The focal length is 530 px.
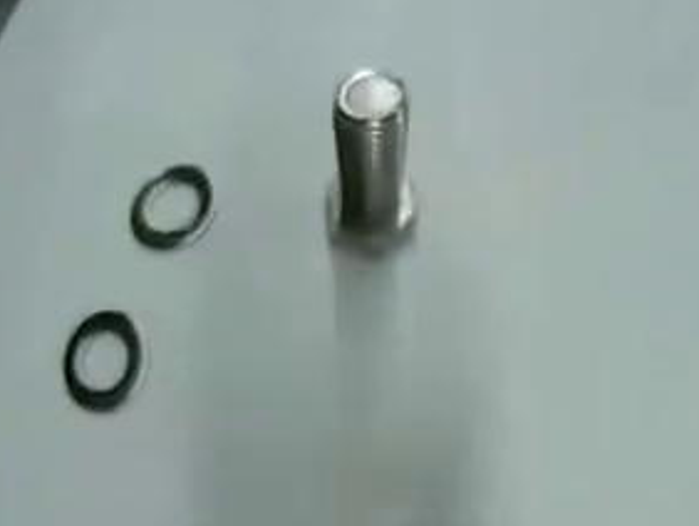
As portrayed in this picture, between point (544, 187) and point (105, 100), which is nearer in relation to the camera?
point (544, 187)

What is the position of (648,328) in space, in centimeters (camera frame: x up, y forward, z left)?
(-2.0, 16.2, -10.4)

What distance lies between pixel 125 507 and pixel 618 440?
6.54 inches

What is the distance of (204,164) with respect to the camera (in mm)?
197

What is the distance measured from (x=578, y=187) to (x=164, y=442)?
172 millimetres

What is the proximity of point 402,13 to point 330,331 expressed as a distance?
0.15 m

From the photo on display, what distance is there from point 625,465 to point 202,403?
0.14 metres

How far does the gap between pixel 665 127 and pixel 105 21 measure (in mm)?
279

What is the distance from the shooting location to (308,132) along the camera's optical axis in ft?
0.65

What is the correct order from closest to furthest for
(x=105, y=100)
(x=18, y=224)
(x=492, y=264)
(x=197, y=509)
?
(x=197, y=509) → (x=492, y=264) → (x=18, y=224) → (x=105, y=100)

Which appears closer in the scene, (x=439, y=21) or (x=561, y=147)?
(x=561, y=147)

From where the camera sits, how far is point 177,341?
0.17m

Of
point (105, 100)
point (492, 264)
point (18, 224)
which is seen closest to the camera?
point (492, 264)

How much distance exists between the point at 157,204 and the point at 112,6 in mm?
146

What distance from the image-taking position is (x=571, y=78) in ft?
0.68

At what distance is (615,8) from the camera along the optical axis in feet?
0.74

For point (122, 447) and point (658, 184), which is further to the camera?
point (658, 184)

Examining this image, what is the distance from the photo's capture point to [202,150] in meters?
0.20

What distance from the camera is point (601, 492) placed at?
0.14 meters

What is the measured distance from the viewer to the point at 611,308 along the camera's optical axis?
0.543ft

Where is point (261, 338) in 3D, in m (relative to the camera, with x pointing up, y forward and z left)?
(-0.024, 0.169, 0.029)

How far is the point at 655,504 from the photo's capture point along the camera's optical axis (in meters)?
0.14

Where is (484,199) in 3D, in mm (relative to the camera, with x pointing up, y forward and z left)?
(23, 184, -47)
